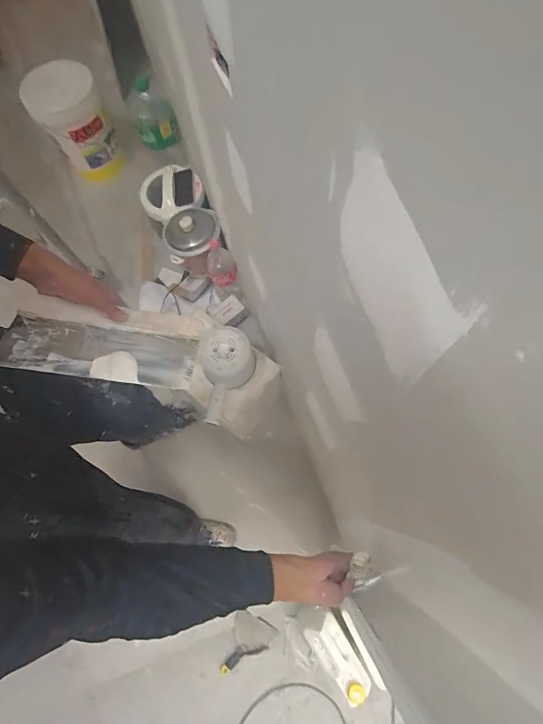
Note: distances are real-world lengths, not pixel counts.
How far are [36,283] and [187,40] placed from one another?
0.556 metres

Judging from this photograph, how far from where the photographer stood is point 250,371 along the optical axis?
1169 mm

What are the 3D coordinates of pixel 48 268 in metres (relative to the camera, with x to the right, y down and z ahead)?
(-0.297, -0.124, 0.502)

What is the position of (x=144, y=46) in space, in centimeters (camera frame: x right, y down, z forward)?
(-61.5, -151.9, 182.0)

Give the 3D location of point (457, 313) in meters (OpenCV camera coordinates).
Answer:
(0.098, -0.025, 0.200)

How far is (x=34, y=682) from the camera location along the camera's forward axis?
3.741ft

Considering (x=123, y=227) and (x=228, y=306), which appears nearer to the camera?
(x=228, y=306)

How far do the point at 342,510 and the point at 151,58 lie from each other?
85.11 inches

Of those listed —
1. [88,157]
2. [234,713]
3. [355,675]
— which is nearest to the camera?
[355,675]

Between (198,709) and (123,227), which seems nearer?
(198,709)

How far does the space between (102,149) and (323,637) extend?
2.068 metres

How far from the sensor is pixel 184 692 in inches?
45.07

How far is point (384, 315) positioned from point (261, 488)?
1175 mm

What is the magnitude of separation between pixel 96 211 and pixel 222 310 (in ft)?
2.744

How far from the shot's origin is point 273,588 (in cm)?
55.2

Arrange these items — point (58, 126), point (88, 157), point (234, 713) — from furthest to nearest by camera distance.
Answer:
point (88, 157)
point (58, 126)
point (234, 713)

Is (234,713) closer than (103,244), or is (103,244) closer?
(234,713)

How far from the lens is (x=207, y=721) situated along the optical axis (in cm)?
112.1

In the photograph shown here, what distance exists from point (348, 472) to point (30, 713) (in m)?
1.231

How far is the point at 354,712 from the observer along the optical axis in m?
1.123

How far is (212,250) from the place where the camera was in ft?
4.506

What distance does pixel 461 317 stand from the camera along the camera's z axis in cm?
19.7

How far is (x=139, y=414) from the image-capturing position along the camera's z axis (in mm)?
1066
